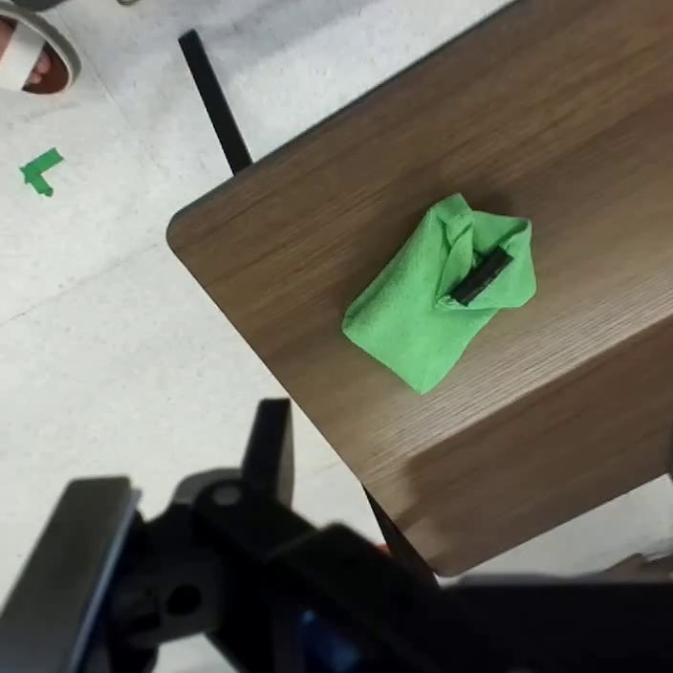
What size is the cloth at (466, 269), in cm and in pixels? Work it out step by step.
Physical size ≈ 15.3 cm
Opposite edges: (387, 366), (510, 217)
Size in the image = √((510 - 387)² + (366 - 217)²) = 193 px
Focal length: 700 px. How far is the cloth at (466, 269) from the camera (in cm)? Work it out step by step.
Distance = focal length · physical size / size in the image = 700 · 15.3 / 193 = 55.5 cm
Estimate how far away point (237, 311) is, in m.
0.551
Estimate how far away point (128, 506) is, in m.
0.108
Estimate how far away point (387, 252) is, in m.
0.537
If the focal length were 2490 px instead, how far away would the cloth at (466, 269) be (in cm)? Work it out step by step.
Distance = focal length · physical size / size in the image = 2490 · 15.3 / 193 = 197.4 cm
